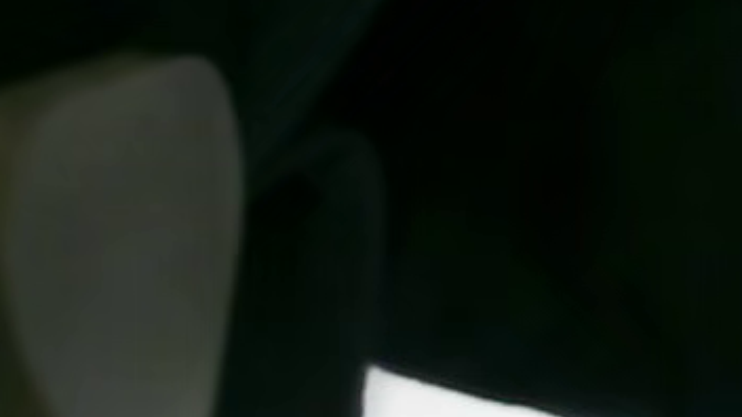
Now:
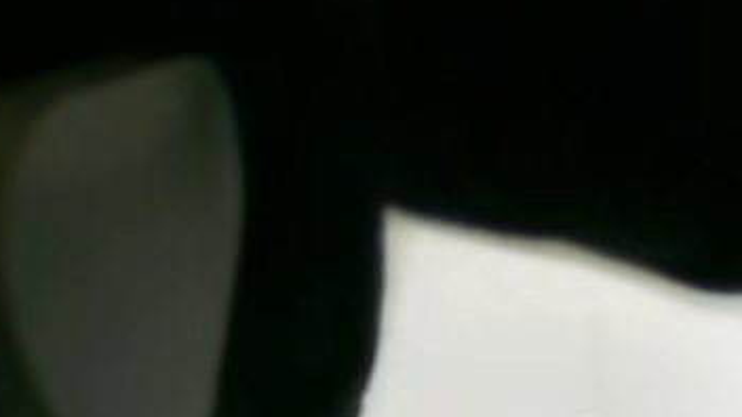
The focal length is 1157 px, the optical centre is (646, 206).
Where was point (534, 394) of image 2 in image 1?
out of view
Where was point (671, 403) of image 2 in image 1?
out of view
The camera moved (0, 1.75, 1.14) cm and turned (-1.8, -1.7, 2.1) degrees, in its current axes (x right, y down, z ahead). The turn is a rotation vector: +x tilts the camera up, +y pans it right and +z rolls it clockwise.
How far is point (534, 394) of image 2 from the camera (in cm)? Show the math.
In image 1: out of view, so can't triangulate
Estimated depth ≈ 15.3 cm
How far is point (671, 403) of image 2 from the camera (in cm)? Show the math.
In image 1: out of view, so can't triangulate
Estimated depth ≈ 15.4 cm
